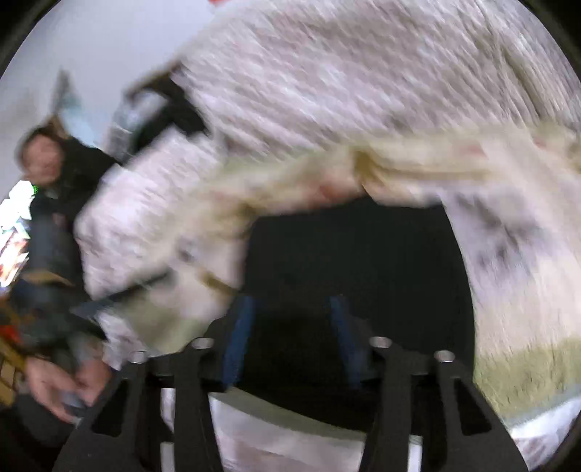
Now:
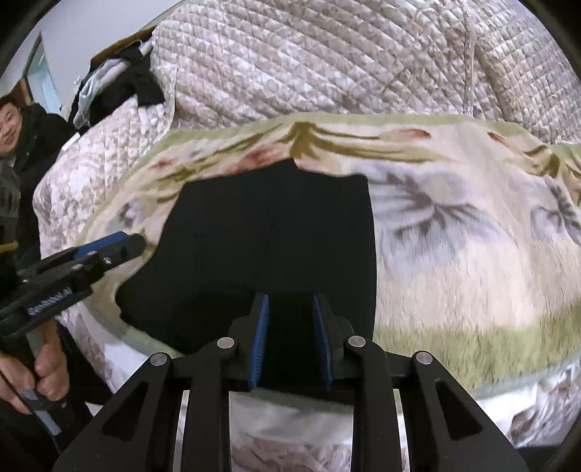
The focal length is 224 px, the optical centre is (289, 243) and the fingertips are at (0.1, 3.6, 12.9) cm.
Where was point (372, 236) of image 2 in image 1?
[461, 264]
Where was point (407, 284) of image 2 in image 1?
[495, 310]
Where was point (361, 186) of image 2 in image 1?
[441, 215]
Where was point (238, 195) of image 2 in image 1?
[318, 228]
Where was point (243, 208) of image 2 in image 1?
[328, 241]
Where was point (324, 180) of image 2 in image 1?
[403, 209]
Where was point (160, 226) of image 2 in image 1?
[229, 264]
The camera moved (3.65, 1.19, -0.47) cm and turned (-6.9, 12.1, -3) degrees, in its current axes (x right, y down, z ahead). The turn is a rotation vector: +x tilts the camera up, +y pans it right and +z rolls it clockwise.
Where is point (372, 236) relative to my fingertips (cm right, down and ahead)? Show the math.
In image 1: (461, 264)
Lens distortion: too large to triangulate
Estimated depth: about 15.9 cm
Right of the camera: about 6.2 cm
Down from the camera: about -0.6 cm
From the fingertips = (right, down, depth) - fingertips = (6.2, -0.6, 15.9) - (0.1, 3.6, 12.9) = (6.1, -4.2, 3.0) cm
Between the fingers? no
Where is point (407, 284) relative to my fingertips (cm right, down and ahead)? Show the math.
In image 1: (495, 310)
Lens distortion: too large to triangulate
Estimated depth: about 14.2 cm
Right of the camera: about 8.5 cm
Down from the camera: about 2.9 cm
From the fingertips = (right, down, depth) - fingertips = (8.5, 2.9, 14.2) - (0.1, 3.6, 12.9) = (8.4, -0.7, 1.3) cm
Between the fingers? no
